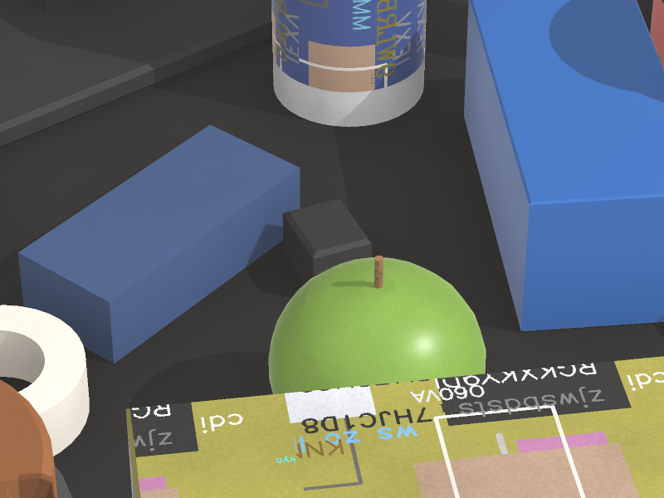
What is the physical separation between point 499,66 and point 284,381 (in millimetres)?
159

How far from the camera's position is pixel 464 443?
1.511 feet

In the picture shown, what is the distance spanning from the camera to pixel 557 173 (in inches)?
28.79

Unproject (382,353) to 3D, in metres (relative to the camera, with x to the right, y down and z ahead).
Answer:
(0.014, 0.030, 0.661)

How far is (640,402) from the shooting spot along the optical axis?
1.543 feet

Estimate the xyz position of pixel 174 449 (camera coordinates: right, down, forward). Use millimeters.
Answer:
(-31, 39, 459)

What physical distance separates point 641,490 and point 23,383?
32.1 cm

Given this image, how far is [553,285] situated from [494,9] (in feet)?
0.385

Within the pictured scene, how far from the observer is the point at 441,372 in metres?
0.666

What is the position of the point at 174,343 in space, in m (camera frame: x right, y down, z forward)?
(-0.050, 0.030, 0.747)

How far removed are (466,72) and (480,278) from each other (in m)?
0.096

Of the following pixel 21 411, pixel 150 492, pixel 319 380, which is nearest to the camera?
pixel 150 492

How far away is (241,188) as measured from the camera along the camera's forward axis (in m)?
0.770

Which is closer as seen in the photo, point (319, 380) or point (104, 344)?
point (319, 380)

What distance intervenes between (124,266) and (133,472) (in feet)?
0.932

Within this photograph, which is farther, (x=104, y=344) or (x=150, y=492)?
(x=104, y=344)

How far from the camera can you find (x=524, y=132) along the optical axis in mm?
749

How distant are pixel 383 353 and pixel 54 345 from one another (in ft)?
0.373

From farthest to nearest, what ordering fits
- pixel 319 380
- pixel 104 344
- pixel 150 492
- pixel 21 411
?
pixel 104 344
pixel 319 380
pixel 21 411
pixel 150 492

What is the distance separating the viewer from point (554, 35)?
2.609 ft

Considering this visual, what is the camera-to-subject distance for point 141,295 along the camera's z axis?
0.736 m

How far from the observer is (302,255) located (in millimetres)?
763
